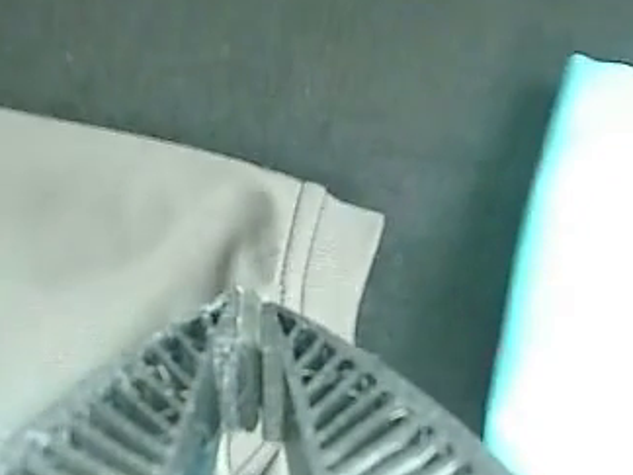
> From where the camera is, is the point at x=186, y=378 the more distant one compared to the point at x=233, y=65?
no
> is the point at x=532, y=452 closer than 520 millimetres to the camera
yes
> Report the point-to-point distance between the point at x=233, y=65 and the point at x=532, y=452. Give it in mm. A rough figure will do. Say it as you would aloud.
one hundred forty-four millimetres
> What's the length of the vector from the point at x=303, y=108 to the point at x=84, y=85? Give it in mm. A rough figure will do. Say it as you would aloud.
sixty-nine millimetres
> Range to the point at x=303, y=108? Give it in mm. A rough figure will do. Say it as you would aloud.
two hundred eighty millimetres
